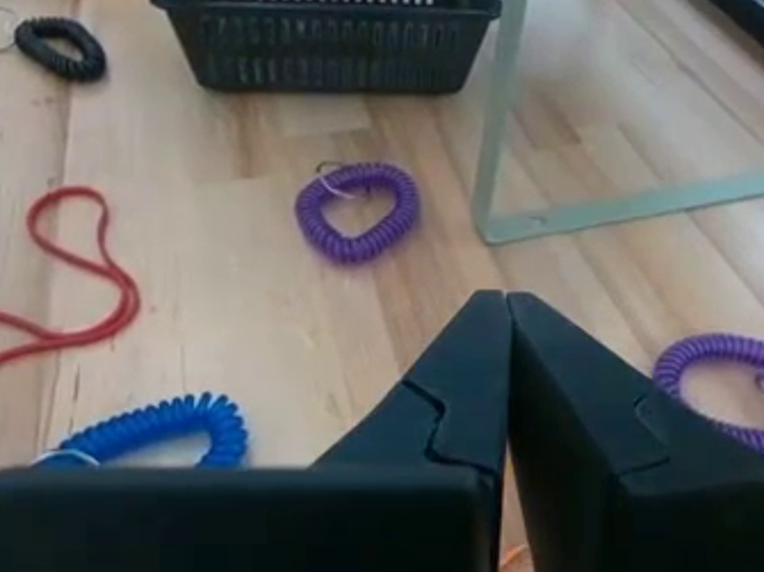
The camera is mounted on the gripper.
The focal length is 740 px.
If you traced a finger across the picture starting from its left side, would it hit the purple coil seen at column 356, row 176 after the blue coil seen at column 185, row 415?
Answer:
Yes
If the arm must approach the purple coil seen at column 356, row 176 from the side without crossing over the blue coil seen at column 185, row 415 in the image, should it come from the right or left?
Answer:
Right
